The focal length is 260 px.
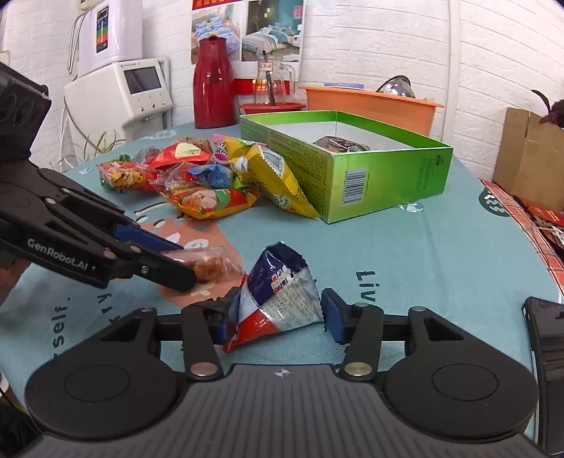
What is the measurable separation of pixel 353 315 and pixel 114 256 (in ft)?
0.36

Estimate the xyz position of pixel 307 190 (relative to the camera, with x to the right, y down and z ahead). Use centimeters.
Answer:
(2.5, -3.9, 26.4)

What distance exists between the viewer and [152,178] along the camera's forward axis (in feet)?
0.95

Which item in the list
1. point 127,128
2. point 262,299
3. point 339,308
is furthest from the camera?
point 127,128

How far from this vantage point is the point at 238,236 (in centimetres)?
23.2

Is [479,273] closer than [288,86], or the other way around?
[479,273]

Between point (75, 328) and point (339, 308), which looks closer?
point (339, 308)

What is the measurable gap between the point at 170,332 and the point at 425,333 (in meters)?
0.09

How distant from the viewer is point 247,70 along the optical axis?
0.71 m

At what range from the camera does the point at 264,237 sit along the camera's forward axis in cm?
22.8

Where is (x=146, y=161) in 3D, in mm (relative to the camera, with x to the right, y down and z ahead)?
(-201, -99, 343)

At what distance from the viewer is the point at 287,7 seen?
566 millimetres

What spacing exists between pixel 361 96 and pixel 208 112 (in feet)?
1.49

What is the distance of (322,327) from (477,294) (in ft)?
0.42

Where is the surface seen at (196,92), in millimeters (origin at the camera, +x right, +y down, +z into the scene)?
(-260, -407, 683)

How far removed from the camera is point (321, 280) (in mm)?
182

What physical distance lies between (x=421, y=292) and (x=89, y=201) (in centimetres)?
24.9

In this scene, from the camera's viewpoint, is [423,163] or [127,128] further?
[127,128]

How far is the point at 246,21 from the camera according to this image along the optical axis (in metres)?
0.62

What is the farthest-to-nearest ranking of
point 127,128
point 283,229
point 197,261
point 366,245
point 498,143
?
point 127,128, point 498,143, point 283,229, point 366,245, point 197,261

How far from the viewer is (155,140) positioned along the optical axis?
618 millimetres

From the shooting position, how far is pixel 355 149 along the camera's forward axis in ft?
1.20

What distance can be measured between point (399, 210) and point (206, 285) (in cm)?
21.6
